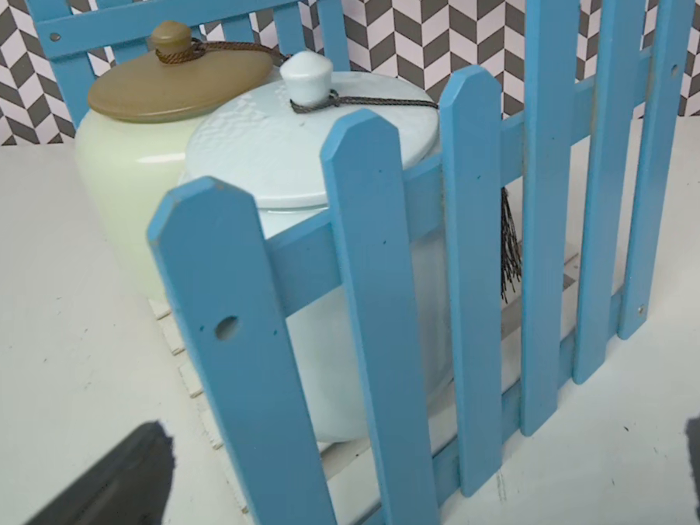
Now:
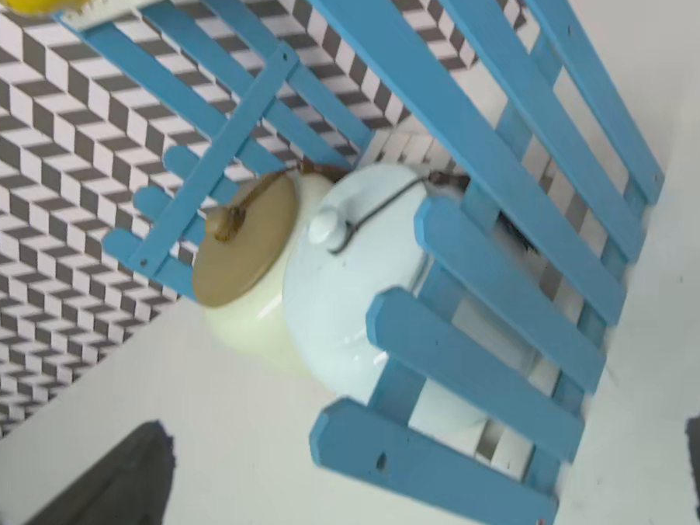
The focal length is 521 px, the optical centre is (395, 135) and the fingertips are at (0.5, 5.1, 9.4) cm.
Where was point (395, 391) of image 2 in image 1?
[300, 261]
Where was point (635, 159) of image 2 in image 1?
[637, 274]
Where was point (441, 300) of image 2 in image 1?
[419, 203]
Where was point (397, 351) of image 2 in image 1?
[342, 207]
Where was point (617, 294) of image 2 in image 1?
[548, 401]
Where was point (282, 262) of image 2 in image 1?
[213, 114]
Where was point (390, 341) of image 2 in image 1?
[344, 181]
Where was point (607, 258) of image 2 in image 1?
[565, 348]
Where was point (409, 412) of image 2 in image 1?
[296, 305]
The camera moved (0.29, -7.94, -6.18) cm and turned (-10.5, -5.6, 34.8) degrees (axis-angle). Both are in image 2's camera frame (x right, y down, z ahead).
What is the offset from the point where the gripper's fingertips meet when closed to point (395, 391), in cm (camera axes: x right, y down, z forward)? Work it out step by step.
Same point in image 1: (300, 261)
Lens distortion: small
Corrected for the turn = (300, 261) rotated by (10.5, 5.6, -34.8) degrees = (409, 184)
Parallax in y = 184 - 391 = -207 px
Pixels from centre = 184 - 135 = 49 px
Depth = (focal length × move down - pixels from centre × move ahead) / parallax = (521 × (-7.94) - 49 × (-6.18)) / (-207) = (-4136.74 - (-302.82)) / (-207) = -3833.92 / (-207) = 18.5 cm
Right of the camera ≈ 0.0 cm
Down from the camera ≈ 8.5 cm
From the fingertips = (right, down, depth) - fingertips = (0.0, 8.5, 18.5) - (0.5, 5.1, 9.4) = (-0.5, 3.4, 9.1) cm
Between the fingers? no
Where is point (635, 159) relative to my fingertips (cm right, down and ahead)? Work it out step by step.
Same point in image 1: (637, 274)
Lens distortion: small
Corrected for the turn = (637, 274) rotated by (10.5, 5.6, -34.8) degrees = (708, 1)
Parallax in y = 1 - 159 = -158 px
Pixels from centre = 1 - 135 = -134 px
Depth = (focal length × move down - pixels from centre × move ahead) / parallax = (521 × (-7.94) - (-134) × (-6.18)) / (-158) = (-4136.74 - 828.12) / (-158) = -4964.86 / (-158) = 31.4 cm
Right of the camera ≈ 14.4 cm
Down from the camera ≈ 1.3 cm
From the fingertips = (right, down, depth) - fingertips = (14.4, 1.3, 31.4) - (0.5, 5.1, 9.4) = (13.9, -3.8, 22.0) cm
Between the fingers? no
